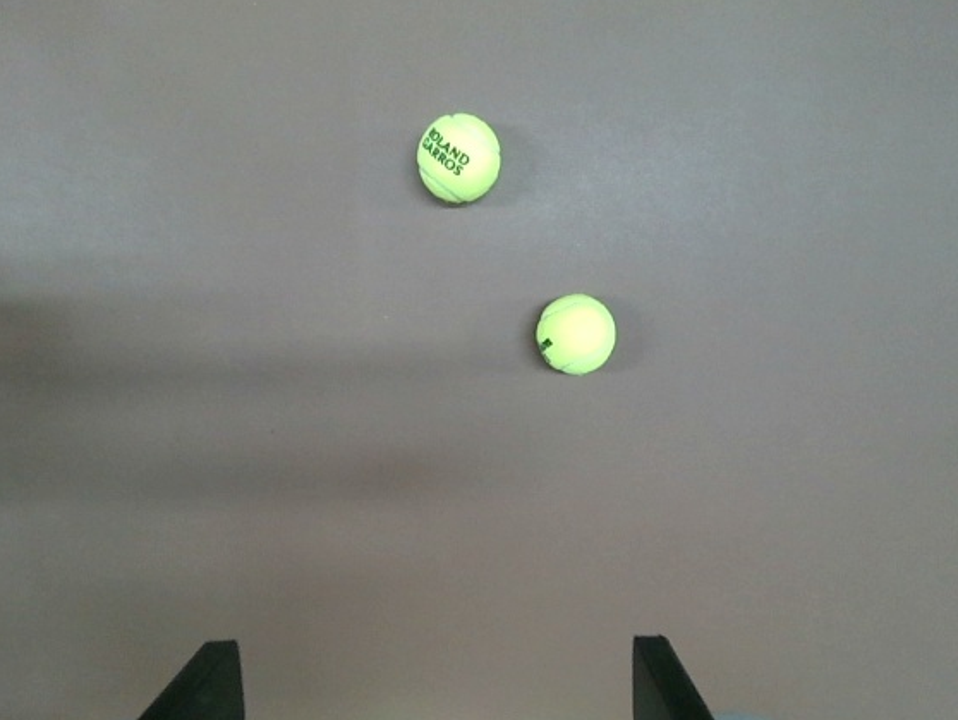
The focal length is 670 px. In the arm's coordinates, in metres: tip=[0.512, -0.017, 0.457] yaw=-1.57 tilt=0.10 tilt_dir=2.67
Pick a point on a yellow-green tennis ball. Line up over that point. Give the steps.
Yellow-green tennis ball: pixel (460, 146)
Spot straight below the gripper: (486, 370)
Offset right in the image ~ -0.016 m
Offset up in the image ~ 0.185 m
Image right, in the arm's axes = (cos(yaw), sin(yaw)) = (cos(-1.57), sin(-1.57)) = (0.001, -1.000)
Image up, in the arm's axes = (-sin(yaw), cos(yaw)) = (1.000, 0.001)
Move = offset right * image right + offset up * image up = -0.016 * (0.001, -1.000) + 0.185 * (1.000, 0.001) = (0.185, 0.016) m
Target = tip + move = (0.512, -0.017) + (0.185, 0.016) = (0.697, -0.001) m
Length of the move = sqrt(0.185**2 + 0.016**2) = 0.186 m
Lined up already (within 0.02 m)? 0.186 >= 0.02, so no
